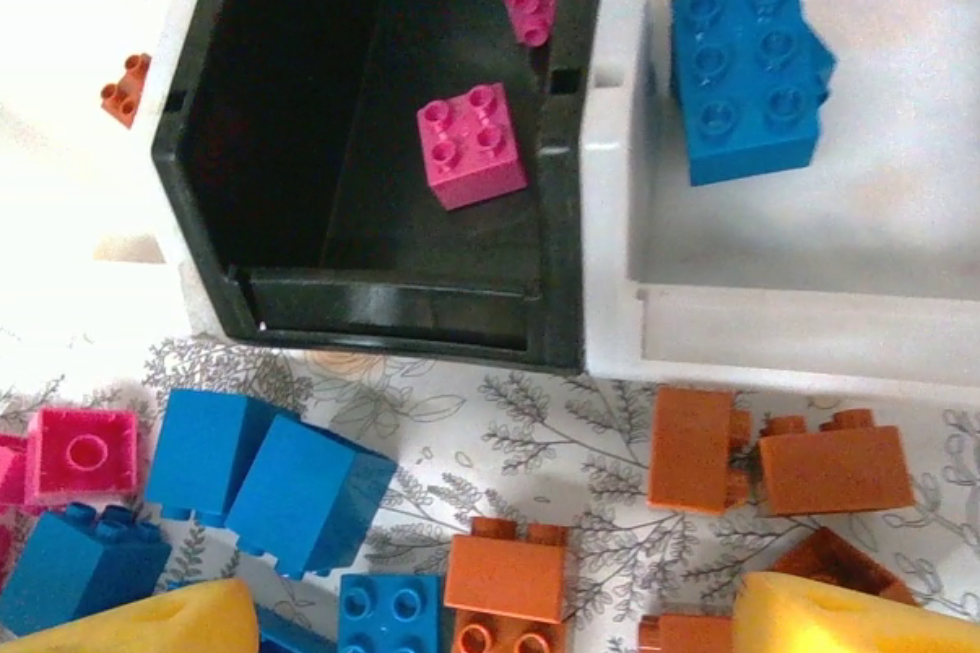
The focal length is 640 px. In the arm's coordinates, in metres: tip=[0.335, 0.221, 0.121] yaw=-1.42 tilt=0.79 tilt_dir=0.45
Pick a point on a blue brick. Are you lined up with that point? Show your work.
Blue brick: pixel (83, 564)
Where the gripper would land if lowered straight down: (590, 588)
Gap right in the image ≈ -0.162 m
Gap up in the image ≈ 0.008 m
Image right, in the arm's axes = (cos(yaw), sin(yaw)) = (cos(-1.42), sin(-1.42)) = (0.150, -0.989)
Image up, in the arm's axes = (-sin(yaw), cos(yaw)) = (0.989, 0.150)
Move = gap right · image right + gap up · image up = -0.162 · (0.150, -0.989) + 0.008 · (0.989, 0.150) = (-0.016, 0.161) m
Goal = tip + move = (0.335, 0.221) + (-0.016, 0.161) = (0.319, 0.382) m
Distance to move = √((-0.016)² + 0.161²) = 0.162 m
Lined up (within 0.02 m)? 0.162 ≥ 0.02, so no
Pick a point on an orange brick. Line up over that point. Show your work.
Orange brick: pixel (698, 426)
Where the gripper would land if lowered straight down: (590, 588)
Gap right in the image ≈ 0.033 m
Gap up in the image ≈ 0.040 m
Image right, in the arm's axes = (cos(yaw), sin(yaw)) = (cos(-1.42), sin(-1.42)) = (0.150, -0.989)
Image up, in the arm's axes = (-sin(yaw), cos(yaw)) = (0.989, 0.150)
Move = gap right · image right + gap up · image up = 0.033 · (0.150, -0.989) + 0.040 · (0.989, 0.150) = (0.045, -0.027) m
Goal = tip + move = (0.335, 0.221) + (0.045, -0.027) = (0.380, 0.194) m
Distance to move = √(0.045² + (-0.027)²) = 0.052 m
Lined up before the move (within 0.02 m)? 0.052 ≥ 0.02, so no
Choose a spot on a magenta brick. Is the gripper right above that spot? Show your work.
Magenta brick: pixel (470, 150)
Where the gripper would land if lowered straight down: (590, 588)
Gap right in the image ≈ -0.029 m
Gap up in the image ≈ 0.141 m
Image right, in the arm's axes = (cos(yaw), sin(yaw)) = (cos(-1.42), sin(-1.42)) = (0.150, -0.989)
Image up, in the arm's axes = (-sin(yaw), cos(yaw)) = (0.989, 0.150)
Move = gap right · image right + gap up · image up = -0.029 · (0.150, -0.989) + 0.141 · (0.989, 0.150) = (0.135, 0.050) m
Goal = tip + move = (0.335, 0.221) + (0.135, 0.050) = (0.470, 0.271) m
Distance to move = √(0.135² + 0.050²) = 0.144 m
Lined up (within 0.02 m)? 0.144 ≥ 0.02, so no
